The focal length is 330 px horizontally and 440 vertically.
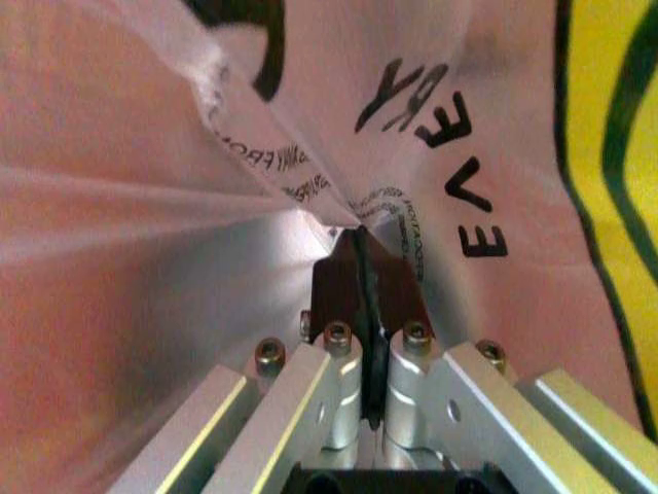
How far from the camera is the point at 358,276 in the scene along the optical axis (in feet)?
0.382

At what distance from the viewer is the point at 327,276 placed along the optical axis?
0.117m
